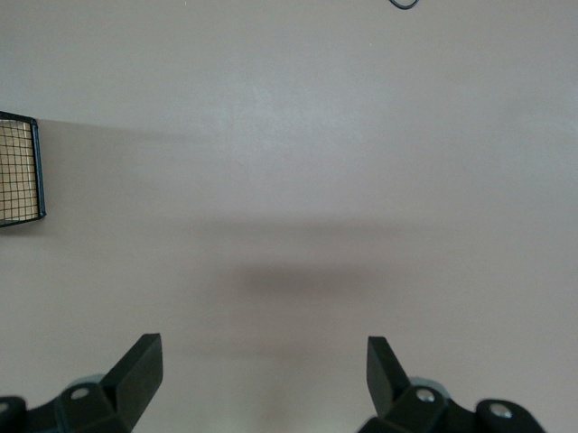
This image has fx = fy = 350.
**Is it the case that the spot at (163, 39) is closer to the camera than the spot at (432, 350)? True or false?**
true

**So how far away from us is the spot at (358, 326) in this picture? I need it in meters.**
about 0.589 metres

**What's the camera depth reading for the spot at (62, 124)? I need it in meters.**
about 0.534 metres

